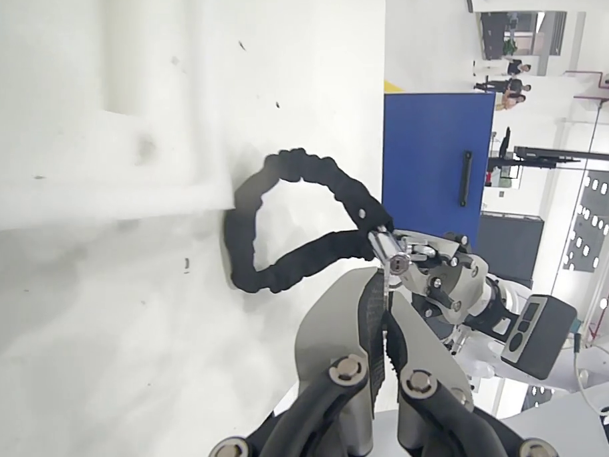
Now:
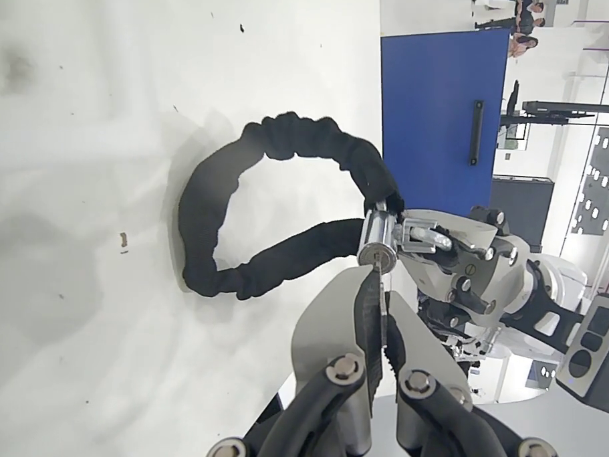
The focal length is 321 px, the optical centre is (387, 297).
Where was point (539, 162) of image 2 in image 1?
[531, 200]
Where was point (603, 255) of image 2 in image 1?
[594, 292]
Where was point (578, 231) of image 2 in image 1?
[570, 268]
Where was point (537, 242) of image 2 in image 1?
[528, 277]
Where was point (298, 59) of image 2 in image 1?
[317, 124]
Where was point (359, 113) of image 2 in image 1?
[364, 163]
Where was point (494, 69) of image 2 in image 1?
[481, 125]
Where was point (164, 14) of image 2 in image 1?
[226, 99]
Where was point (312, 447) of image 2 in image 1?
on the gripper
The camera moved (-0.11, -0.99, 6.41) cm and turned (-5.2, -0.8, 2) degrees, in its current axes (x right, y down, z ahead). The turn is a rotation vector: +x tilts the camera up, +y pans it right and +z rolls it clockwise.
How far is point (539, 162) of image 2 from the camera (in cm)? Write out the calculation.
Same point in image 1: (531, 200)
Lens distortion: small
Without the rotation = (531, 200) rotated by (5.2, 0.8, -2) degrees = (537, 161)
Shift in x = 537 − 539 = -2 px, too small to triangulate
Depth ≈ 540.9 cm
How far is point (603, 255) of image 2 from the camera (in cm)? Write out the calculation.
Same point in image 1: (594, 292)
Lens distortion: small
Without the rotation = (594, 292) rotated by (5.2, 0.8, -2) degrees = (601, 255)
Shift in x = 601 − 603 = -2 px, too small to triangulate
Depth ≈ 603.9 cm
